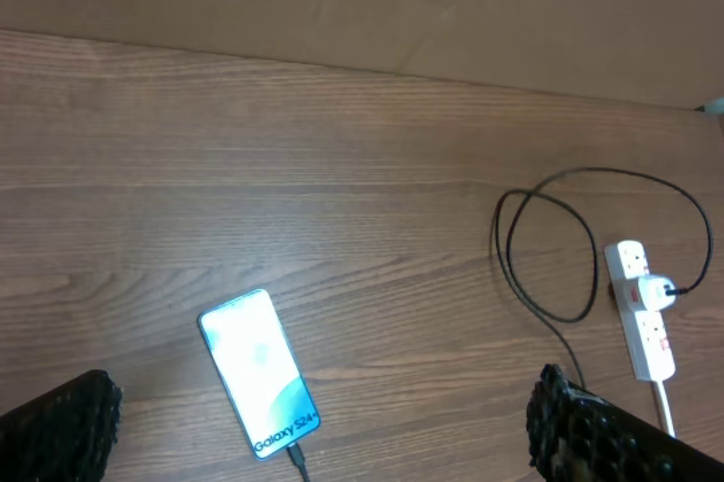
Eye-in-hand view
**Question:** Along the approach direction, how far is the phone at (242, 327) past the fingertips? Measure in m. A rough figure will do.
**Answer:** Counting only the direction the gripper points, the phone at (242, 327) is ahead of the jaw tips by 0.29 m.

**Question:** Tell me the sideways offset of the phone at (242, 327) relative to the end effector. Measure in m. A rough figure will do.
**Answer:** Lining my fingers up with the phone at (242, 327) takes a sideways move of 0.09 m left.

